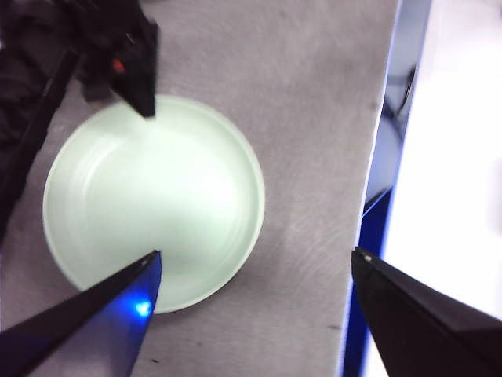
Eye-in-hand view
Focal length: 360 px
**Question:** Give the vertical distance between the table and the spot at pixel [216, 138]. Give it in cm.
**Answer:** 1.7

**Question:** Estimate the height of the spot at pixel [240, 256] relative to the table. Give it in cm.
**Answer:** 1.8

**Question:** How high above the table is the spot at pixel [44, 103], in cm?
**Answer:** 1.6

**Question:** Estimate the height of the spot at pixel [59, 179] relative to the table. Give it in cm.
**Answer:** 1.8

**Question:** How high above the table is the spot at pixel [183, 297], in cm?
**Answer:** 1.8

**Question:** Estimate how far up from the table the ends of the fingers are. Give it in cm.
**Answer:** 20.0

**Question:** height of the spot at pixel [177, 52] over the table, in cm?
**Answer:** 0.0

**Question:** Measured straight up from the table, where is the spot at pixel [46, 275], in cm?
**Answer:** 0.0

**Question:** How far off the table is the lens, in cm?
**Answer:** 33.3

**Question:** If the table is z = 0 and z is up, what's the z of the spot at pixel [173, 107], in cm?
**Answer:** 2.9

